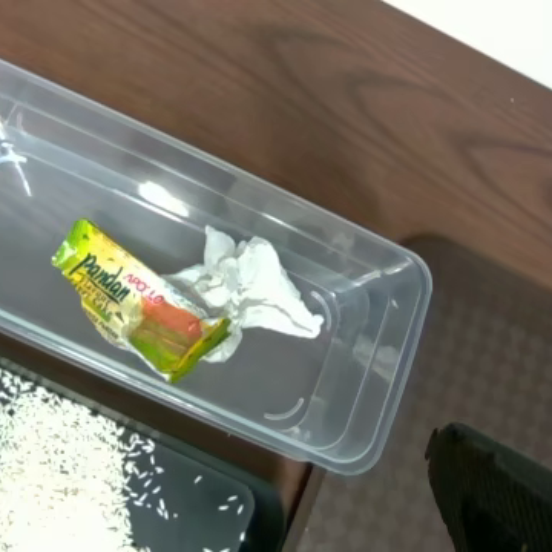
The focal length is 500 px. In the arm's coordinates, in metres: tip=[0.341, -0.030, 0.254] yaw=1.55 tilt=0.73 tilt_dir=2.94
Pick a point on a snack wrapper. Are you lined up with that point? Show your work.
Snack wrapper: at (146, 319)
Spot straight below the gripper: (138, 419)
Error right in the image: about 0.002 m
Error up in the image: about 0.066 m
Image right, in the arm's axes = (cos(yaw), sin(yaw)) = (cos(1.55), sin(1.55)) = (0.021, 1.000)
Image up, in the arm's axes = (-sin(yaw), cos(yaw)) = (-1.000, 0.021)
Move = error right * image right + error up * image up = 0.002 * (0.021, 1.000) + 0.066 * (-1.000, 0.021) = (-0.066, 0.003) m
Target = tip + move = (0.341, -0.030) + (-0.066, 0.003) = (0.275, -0.027) m
Distance to move = sqrt((-0.066)^2 + 0.003^2) = 0.066 m
Lined up (within 0.02 m)? 0.066 >= 0.02, so no
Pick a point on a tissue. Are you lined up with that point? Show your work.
Tissue: at (241, 284)
Spot straight below the gripper: (138, 419)
Error right in the image: about 0.063 m
Error up in the image: about 0.090 m
Image right, in the arm's axes = (cos(yaw), sin(yaw)) = (cos(1.55), sin(1.55)) = (0.021, 1.000)
Image up, in the arm's axes = (-sin(yaw), cos(yaw)) = (-1.000, 0.021)
Move = error right * image right + error up * image up = 0.063 * (0.021, 1.000) + 0.090 * (-1.000, 0.021) = (-0.089, 0.065) m
Target = tip + move = (0.341, -0.030) + (-0.089, 0.065) = (0.252, 0.035) m
Distance to move = sqrt((-0.089)^2 + 0.065^2) = 0.110 m
Lined up (within 0.02 m)? 0.110 >= 0.02, so no
